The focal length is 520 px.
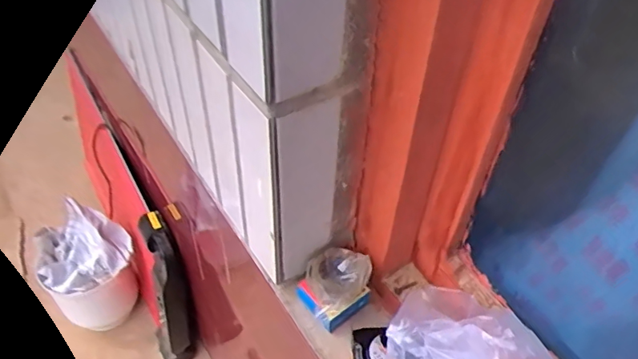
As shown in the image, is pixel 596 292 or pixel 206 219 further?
pixel 206 219

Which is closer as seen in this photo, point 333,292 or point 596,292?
point 596,292

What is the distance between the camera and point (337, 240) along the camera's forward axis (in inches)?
22.49

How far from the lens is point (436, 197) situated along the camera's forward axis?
482mm

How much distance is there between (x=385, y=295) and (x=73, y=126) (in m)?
2.335

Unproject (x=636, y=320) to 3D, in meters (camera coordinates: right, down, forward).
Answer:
(0.261, 0.116, 0.423)

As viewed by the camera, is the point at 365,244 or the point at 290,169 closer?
the point at 290,169

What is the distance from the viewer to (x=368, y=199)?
532mm

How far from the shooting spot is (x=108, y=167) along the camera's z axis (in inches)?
68.91

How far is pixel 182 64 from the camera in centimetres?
66.4

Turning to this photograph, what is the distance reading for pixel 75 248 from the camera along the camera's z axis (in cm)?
167.8

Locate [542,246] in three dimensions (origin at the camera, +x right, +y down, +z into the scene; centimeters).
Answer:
(20.9, 6.3, 48.2)

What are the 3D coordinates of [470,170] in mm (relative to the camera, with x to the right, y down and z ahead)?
(127, -8, 433)

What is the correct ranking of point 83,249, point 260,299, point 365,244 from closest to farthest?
point 365,244 < point 83,249 < point 260,299

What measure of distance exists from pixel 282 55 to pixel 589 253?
308mm

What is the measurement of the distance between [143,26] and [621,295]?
0.651 metres

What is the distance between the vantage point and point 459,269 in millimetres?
512

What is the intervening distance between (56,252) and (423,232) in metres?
1.495

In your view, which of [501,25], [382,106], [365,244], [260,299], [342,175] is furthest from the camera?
[260,299]

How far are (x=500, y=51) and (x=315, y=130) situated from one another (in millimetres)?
154

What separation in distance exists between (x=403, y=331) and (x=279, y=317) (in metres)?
1.535

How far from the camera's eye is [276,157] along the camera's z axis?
0.431 meters

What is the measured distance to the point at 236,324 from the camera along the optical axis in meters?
1.645
